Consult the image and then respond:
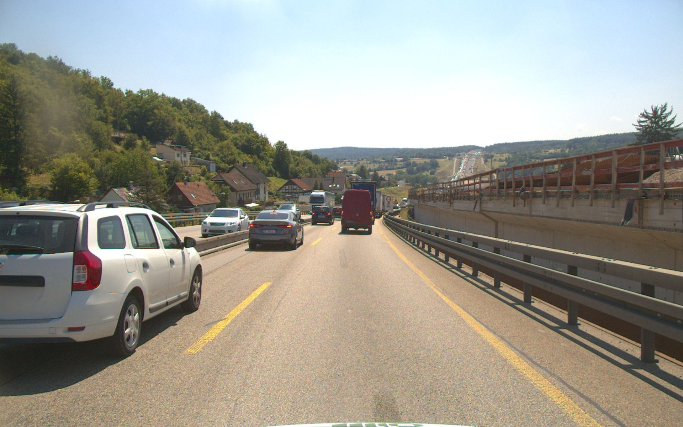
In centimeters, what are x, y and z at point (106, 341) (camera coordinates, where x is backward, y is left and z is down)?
(-526, 221, 114)

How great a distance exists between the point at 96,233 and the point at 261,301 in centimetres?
426

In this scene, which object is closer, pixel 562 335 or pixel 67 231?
pixel 67 231

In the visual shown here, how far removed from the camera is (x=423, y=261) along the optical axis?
17.5 m

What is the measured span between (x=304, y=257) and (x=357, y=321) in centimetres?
1044

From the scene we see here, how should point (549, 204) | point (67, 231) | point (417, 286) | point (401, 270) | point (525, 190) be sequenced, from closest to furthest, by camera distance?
point (67, 231) < point (417, 286) < point (401, 270) < point (549, 204) < point (525, 190)

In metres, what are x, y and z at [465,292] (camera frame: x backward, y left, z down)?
(-11.13, -2.30, 1.52)

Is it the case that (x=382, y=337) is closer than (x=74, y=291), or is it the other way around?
(x=74, y=291)

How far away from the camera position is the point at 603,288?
21.4 ft

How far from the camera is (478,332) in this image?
736 centimetres

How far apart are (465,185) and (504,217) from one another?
8948 millimetres

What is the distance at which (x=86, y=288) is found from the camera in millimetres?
4893

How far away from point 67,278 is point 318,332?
327cm

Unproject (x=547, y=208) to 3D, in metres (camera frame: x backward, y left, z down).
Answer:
(-25.41, -8.86, -0.07)

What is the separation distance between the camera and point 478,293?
10954mm

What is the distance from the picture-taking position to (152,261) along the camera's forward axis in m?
6.59

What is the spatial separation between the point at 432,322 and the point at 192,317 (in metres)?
3.36

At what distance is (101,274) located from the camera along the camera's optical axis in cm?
523

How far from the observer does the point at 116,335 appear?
5.39m

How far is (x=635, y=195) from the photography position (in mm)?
17764

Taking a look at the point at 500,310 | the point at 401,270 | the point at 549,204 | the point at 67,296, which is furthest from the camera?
the point at 549,204

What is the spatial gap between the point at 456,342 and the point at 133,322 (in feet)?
12.0
